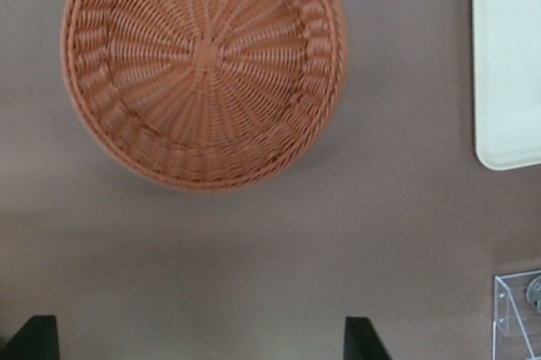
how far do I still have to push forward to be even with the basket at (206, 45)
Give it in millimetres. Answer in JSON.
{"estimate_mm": 398}
